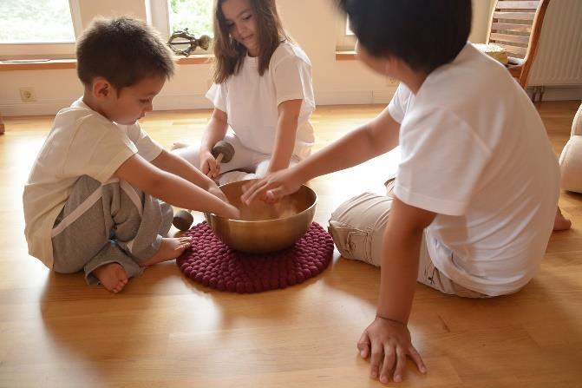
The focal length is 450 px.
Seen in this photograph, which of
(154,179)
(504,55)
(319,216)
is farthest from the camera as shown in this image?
(504,55)

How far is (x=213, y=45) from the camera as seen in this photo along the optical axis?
1.45m

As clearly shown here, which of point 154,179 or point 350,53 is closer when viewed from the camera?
point 154,179

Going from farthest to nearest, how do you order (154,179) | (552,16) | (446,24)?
(552,16), (154,179), (446,24)

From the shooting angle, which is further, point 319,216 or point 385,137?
point 319,216

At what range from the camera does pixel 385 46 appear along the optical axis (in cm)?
61

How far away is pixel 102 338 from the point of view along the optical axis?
2.76 ft

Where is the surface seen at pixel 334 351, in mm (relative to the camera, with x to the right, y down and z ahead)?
(77, 279, 798)

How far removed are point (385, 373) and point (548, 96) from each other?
8.91ft

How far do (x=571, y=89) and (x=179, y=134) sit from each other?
2409mm

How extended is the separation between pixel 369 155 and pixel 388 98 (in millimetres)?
1961

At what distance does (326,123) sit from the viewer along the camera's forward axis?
2.37 m

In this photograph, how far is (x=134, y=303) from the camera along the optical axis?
94cm

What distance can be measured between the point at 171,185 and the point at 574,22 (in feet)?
8.60

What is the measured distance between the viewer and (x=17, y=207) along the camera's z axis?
137 cm

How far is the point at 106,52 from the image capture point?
907mm

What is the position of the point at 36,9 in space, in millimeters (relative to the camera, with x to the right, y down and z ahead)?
(-1451, -1055, 2584)

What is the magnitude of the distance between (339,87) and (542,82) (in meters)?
1.21

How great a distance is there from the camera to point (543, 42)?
263 centimetres

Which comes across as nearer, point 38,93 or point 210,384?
point 210,384

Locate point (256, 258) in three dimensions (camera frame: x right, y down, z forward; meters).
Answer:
(-0.08, 0.15, 1.06)

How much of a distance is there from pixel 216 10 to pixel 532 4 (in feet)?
5.43

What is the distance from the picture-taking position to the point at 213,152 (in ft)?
4.76
